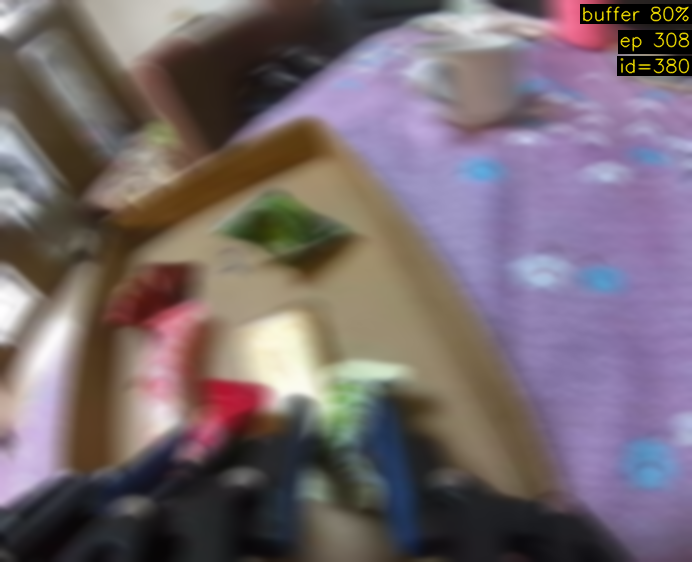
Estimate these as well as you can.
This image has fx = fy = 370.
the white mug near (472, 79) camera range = 0.217 m
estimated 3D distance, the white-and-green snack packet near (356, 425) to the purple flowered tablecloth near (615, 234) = 0.167 m
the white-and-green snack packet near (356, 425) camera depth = 0.111 m
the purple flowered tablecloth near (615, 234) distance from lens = 0.158 m
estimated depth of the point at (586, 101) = 0.244 m
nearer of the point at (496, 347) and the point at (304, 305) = the point at (496, 347)
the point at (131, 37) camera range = 2.057 m
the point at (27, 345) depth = 2.072 m
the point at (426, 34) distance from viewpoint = 0.477 m
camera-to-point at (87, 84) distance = 2.155 m
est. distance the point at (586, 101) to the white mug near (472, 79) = 0.127 m
